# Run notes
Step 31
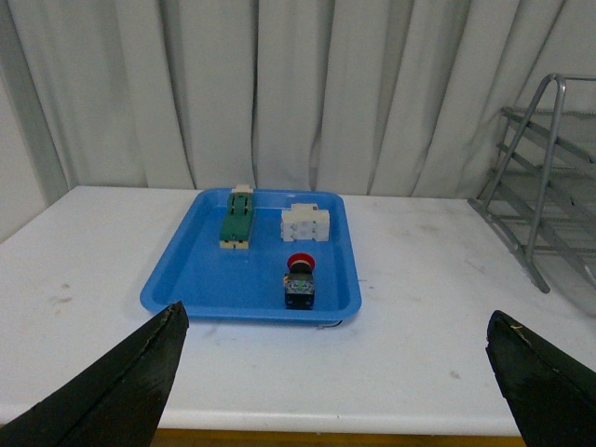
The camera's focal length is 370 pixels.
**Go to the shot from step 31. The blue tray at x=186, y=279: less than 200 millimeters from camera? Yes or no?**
No.

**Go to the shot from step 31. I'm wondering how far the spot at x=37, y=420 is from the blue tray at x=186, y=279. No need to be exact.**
463 millimeters.

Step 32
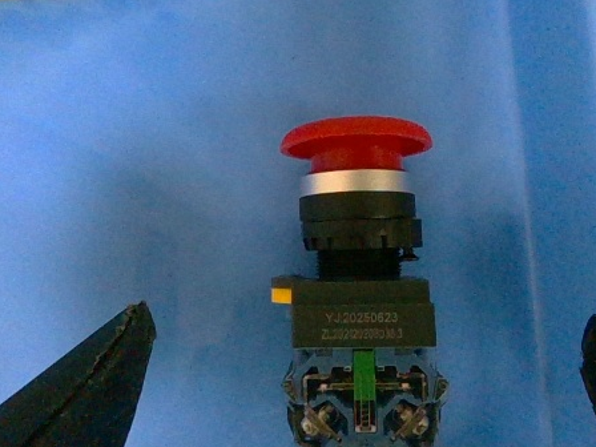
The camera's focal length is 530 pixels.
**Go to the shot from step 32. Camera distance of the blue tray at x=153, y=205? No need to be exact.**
157 millimeters.

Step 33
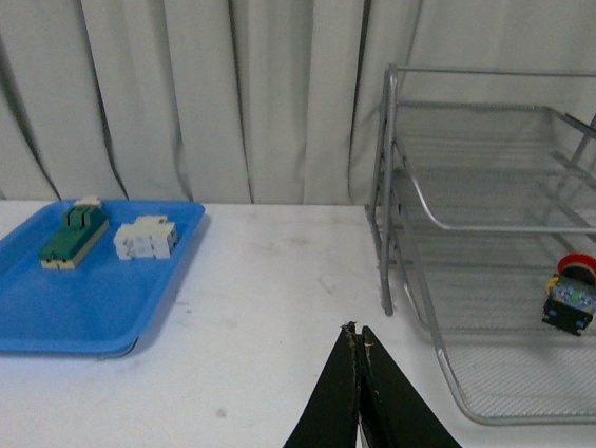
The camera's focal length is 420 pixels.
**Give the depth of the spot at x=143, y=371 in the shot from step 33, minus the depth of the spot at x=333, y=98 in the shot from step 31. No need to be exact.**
-189 millimeters.

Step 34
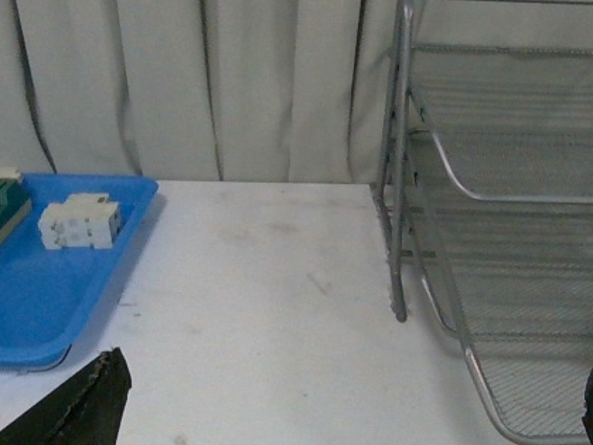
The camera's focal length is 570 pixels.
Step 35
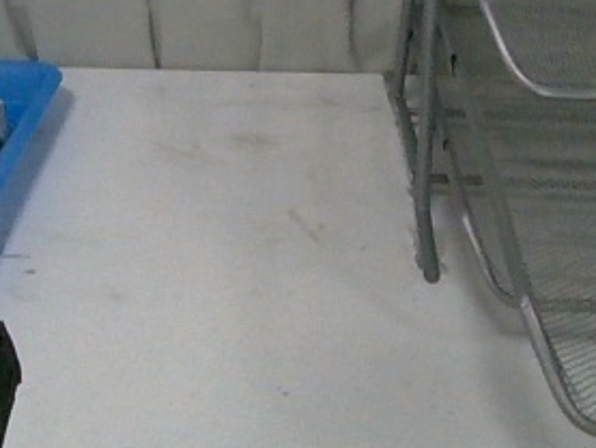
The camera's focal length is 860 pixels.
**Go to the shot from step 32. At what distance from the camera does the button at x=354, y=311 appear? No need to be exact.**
118 millimeters.

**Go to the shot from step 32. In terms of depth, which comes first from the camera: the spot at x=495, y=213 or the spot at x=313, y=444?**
The spot at x=313, y=444.

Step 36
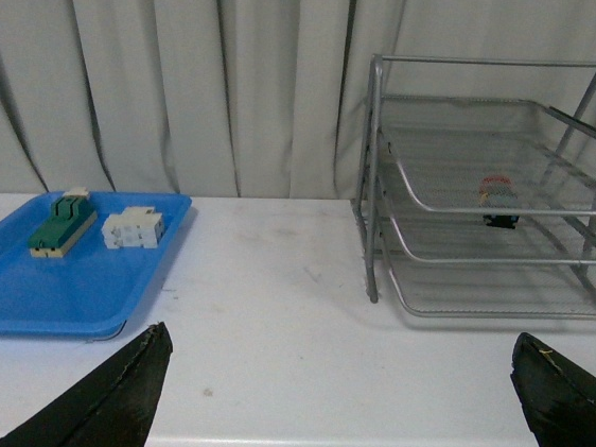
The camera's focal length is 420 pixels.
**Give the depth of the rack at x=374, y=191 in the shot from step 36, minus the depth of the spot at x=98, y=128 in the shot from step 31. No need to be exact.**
-154 millimeters.

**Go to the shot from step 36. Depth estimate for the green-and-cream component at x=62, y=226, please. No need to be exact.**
627 millimeters.

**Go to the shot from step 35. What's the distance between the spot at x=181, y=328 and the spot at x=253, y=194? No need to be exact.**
140 millimeters.

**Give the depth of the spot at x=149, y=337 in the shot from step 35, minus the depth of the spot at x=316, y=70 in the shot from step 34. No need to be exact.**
-174 millimeters.

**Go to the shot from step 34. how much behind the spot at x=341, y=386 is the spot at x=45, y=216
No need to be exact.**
168 millimeters.

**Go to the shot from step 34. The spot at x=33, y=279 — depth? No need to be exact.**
562 millimeters.

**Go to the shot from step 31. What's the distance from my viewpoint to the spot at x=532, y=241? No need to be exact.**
537 millimeters.

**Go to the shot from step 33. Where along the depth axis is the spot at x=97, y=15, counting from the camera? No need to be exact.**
576 millimeters.

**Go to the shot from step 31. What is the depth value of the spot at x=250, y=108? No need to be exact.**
637 millimeters.

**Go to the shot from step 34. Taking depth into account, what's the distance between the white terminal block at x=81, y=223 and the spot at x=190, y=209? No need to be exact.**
136 millimeters.

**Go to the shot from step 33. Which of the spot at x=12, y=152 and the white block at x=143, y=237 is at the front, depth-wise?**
The white block at x=143, y=237.

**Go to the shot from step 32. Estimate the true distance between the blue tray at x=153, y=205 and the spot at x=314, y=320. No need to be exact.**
66 millimeters.

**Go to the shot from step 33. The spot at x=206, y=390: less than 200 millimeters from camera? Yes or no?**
No.

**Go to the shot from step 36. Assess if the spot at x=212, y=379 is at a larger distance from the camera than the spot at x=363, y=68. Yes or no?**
No.

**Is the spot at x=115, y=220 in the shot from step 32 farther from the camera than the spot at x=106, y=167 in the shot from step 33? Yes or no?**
No.

